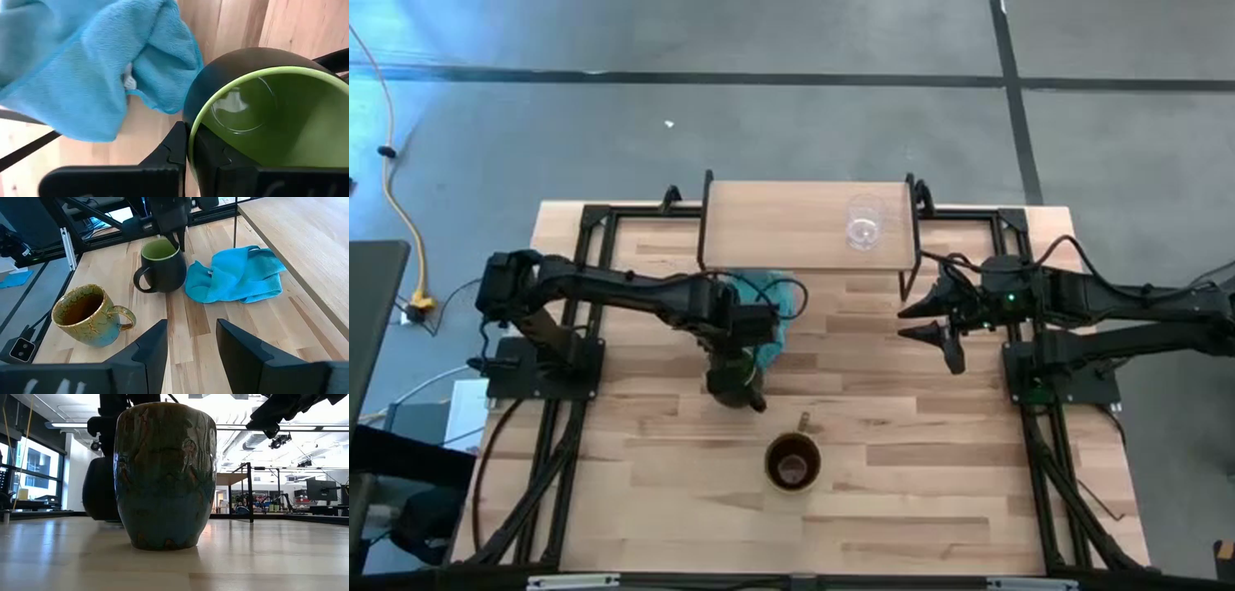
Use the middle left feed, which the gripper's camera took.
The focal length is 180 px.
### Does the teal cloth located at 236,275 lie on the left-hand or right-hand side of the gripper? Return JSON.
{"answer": "right"}

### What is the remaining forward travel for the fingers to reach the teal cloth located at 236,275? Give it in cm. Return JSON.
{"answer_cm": 31}

